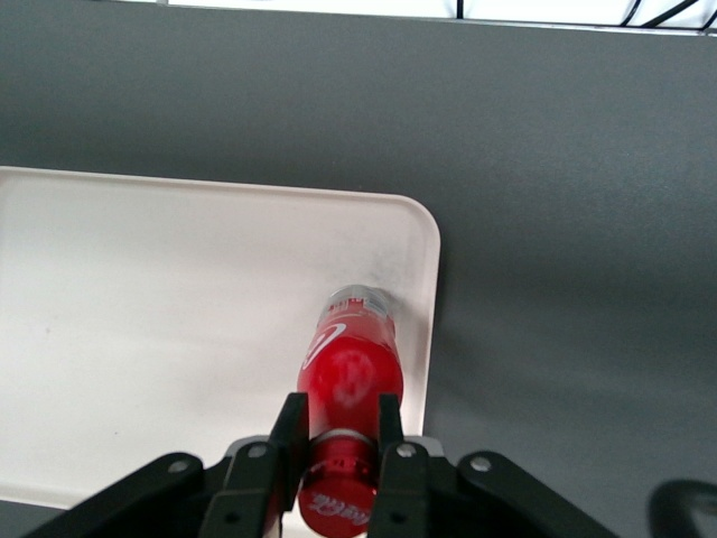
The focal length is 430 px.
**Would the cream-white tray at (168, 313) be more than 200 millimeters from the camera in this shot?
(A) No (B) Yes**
B

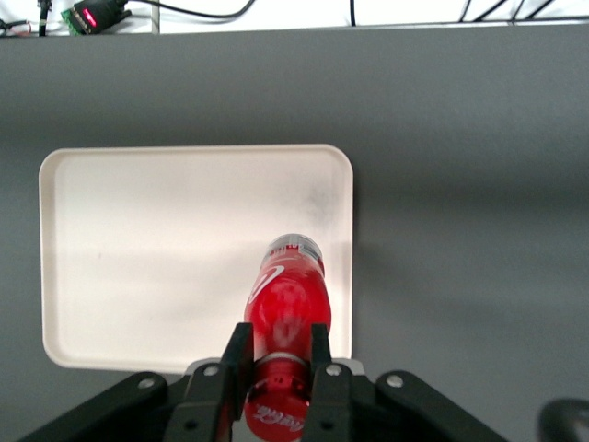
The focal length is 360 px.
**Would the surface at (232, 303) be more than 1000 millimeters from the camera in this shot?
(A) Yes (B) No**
B

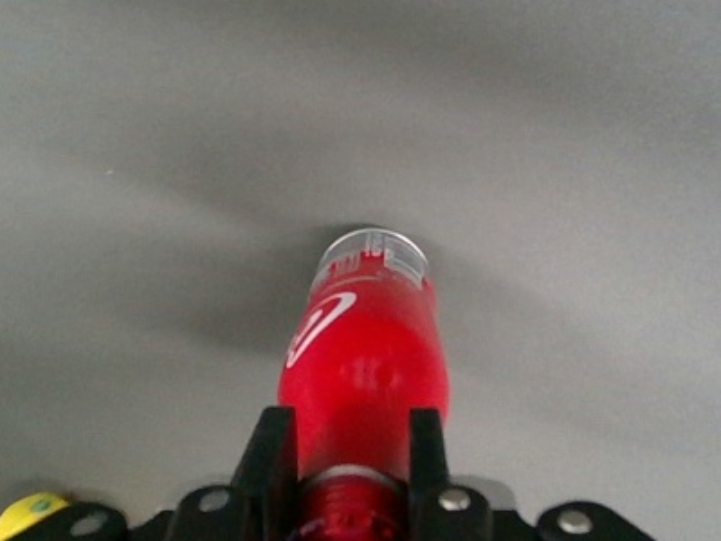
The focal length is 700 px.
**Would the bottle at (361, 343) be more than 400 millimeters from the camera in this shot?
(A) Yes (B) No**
B

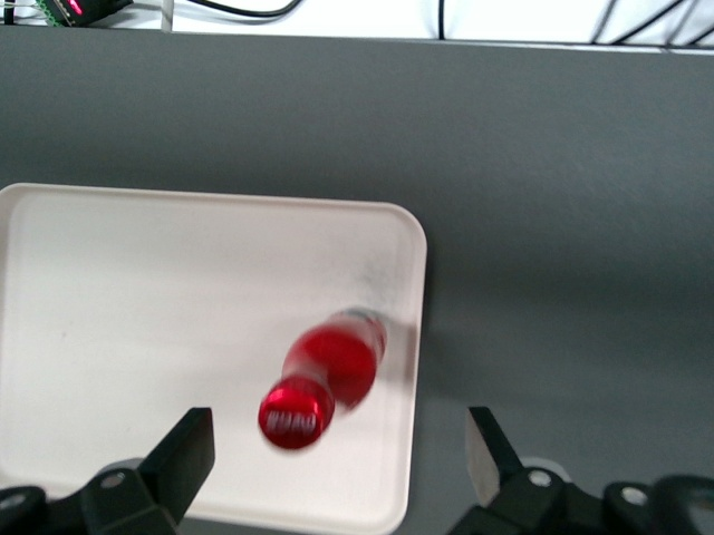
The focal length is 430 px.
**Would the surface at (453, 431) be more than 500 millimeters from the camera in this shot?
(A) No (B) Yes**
A

